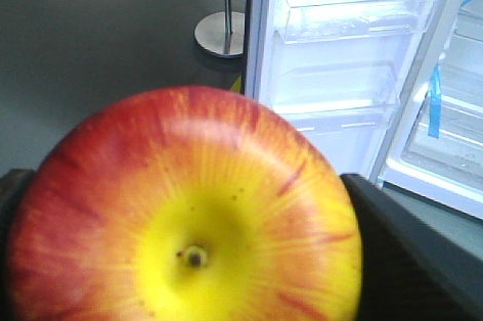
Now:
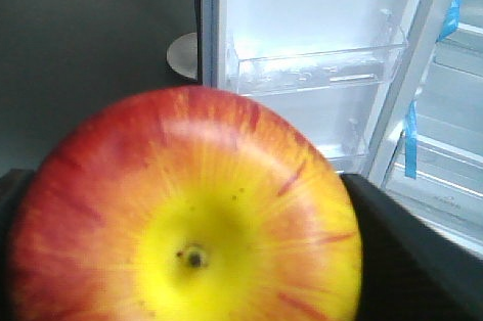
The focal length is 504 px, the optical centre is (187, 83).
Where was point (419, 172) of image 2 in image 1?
[442, 131]
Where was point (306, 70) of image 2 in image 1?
[347, 20]
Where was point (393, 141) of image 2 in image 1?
[418, 103]
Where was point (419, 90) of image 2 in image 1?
[442, 55]
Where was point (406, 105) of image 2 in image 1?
[431, 69]
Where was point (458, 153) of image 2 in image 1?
[480, 111]
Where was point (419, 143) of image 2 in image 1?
[443, 103]
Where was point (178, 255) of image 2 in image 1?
moved
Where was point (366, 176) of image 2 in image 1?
[394, 132]
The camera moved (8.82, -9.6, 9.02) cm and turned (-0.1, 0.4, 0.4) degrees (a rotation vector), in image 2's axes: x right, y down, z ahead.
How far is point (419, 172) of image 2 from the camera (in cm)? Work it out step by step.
Match in image 1: (442, 131)
Lens distortion: small
Without the rotation = (442, 131) rotated by (0.1, -0.4, -0.4) degrees = (438, 128)
Disparity in y = 128 − 172 = -44 px
Pixels from centre = 128 − 83 = 45 px
Depth = (focal length × move down − pixels from centre × move ahead) ÷ disparity = (504 × (-9.6) − 45 × 9.02) ÷ (-44) = (-4838.4 − 405.9) ÷ (-44) = -5244.3 ÷ (-44) = 119.2 cm
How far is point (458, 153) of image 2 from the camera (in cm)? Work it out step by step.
Match in image 1: (480, 111)
Lens distortion: small
Without the rotation = (480, 111) rotated by (0.1, -0.4, -0.4) degrees = (475, 108)
Disparity in y = 108 − 153 = -45 px
Pixels from centre = 108 − 83 = 25 px
Depth = (focal length × move down − pixels from centre × move ahead) ÷ disparity = (504 × (-9.6) − 25 × 9.02) ÷ (-45) = (-4838.4 − 225.5) ÷ (-45) = -5063.9 ÷ (-45) = 112.5 cm
